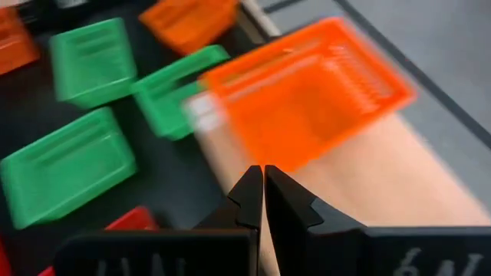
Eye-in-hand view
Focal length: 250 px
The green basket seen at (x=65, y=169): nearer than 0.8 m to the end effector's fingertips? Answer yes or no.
Yes.

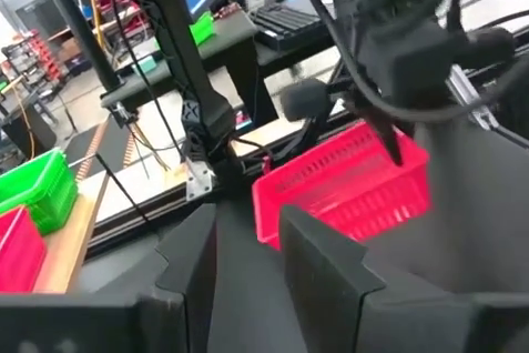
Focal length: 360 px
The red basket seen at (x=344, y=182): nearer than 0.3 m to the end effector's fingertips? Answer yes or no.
No.

